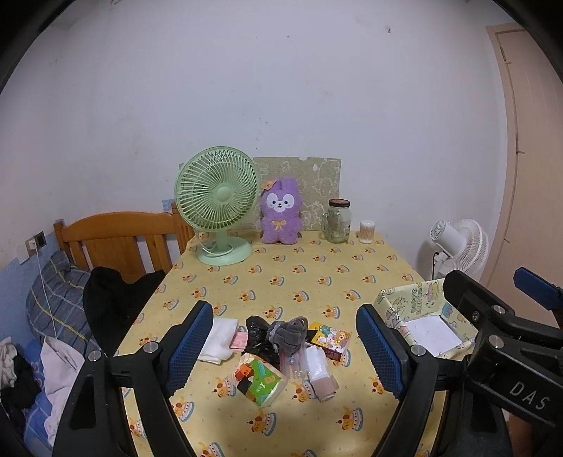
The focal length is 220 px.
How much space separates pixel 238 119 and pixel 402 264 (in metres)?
0.706

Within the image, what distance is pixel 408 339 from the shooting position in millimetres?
224

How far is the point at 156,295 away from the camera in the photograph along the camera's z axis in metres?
0.454

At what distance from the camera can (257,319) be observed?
1.099 ft

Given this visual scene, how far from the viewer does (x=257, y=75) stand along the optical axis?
0.572m

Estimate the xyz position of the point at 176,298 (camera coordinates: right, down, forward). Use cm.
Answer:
(-24.7, 12.3, 44.7)

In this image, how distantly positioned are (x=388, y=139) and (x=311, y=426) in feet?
2.858

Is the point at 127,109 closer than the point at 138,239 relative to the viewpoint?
Yes

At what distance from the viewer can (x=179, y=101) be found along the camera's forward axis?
0.586 metres

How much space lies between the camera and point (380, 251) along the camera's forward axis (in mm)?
656

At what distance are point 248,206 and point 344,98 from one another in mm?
523

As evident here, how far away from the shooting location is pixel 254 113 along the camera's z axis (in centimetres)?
63.5

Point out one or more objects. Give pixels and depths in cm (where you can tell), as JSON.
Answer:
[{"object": "glossy glass jar", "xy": [336, 221]}, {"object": "fuzzy purple plush rabbit", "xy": [280, 216], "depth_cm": 68.7}, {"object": "matt yellow printed cloth", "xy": [317, 281], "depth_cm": 52.0}, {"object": "rough green board", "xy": [317, 183], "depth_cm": 75.0}]

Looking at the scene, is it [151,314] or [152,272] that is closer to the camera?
[151,314]

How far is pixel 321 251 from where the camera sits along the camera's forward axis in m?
0.666

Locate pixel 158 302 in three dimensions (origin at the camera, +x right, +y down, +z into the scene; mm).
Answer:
(-292, 131, 430)

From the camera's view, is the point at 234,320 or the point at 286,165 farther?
the point at 286,165

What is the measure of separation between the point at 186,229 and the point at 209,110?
0.447 m
